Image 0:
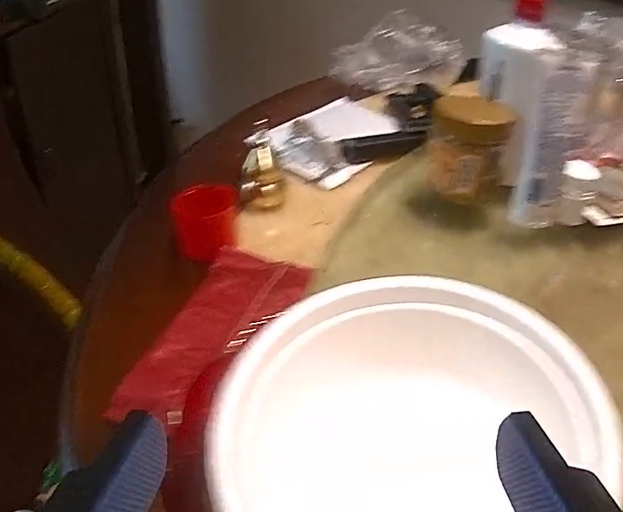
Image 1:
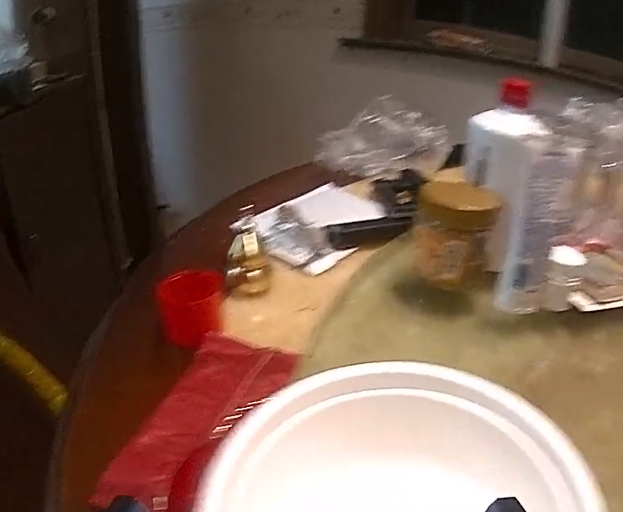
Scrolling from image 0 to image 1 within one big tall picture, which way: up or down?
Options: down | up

up

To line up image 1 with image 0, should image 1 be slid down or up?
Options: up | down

up

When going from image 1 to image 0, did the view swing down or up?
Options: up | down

down

